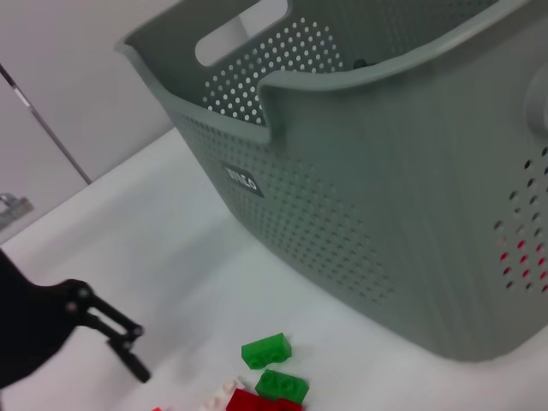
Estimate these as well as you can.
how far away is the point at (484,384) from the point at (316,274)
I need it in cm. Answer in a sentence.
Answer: It comes to 12.4 cm.
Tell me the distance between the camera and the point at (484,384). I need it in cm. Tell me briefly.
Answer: Roughly 29.1 cm from the viewpoint.
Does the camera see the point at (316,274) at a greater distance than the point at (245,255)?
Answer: no
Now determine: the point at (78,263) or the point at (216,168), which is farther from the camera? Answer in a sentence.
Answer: The point at (78,263) is the farther one.
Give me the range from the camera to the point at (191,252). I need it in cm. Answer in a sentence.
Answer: The depth is 51.2 cm.
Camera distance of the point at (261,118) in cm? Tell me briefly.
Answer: 54.7 cm from the camera.
